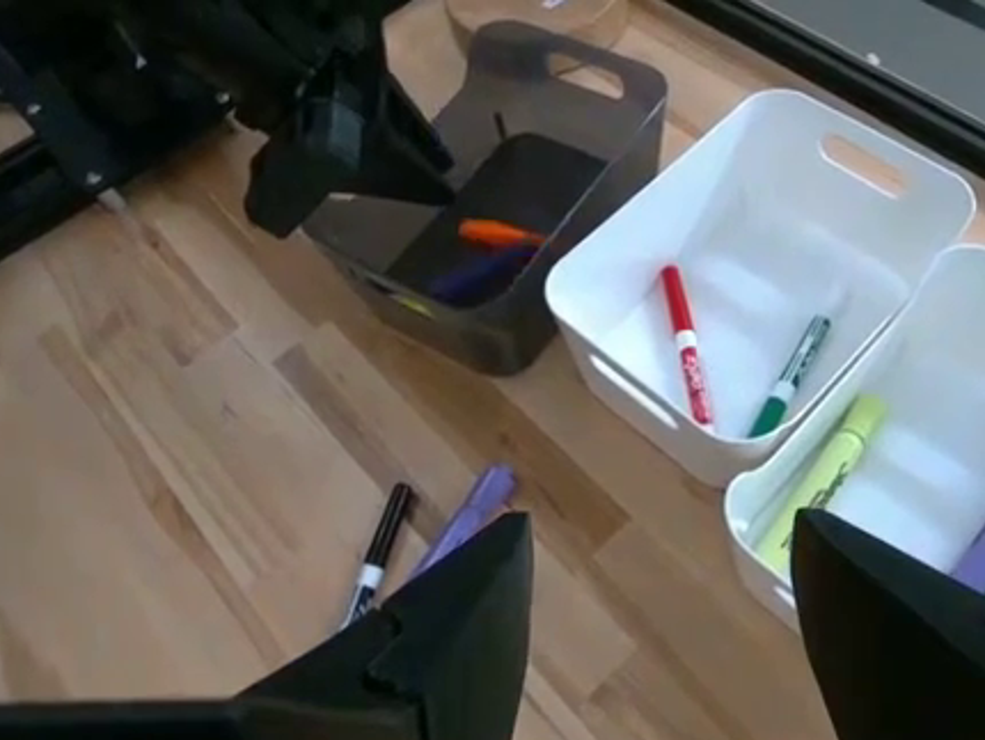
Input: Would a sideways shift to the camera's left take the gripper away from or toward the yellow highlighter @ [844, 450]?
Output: away from
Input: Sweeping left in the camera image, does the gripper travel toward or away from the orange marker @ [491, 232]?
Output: toward
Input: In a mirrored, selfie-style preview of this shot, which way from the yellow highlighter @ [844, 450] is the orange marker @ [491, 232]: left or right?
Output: right
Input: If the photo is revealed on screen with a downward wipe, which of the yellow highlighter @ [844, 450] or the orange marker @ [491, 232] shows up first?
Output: the orange marker
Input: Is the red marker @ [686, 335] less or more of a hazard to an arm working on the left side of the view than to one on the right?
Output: less
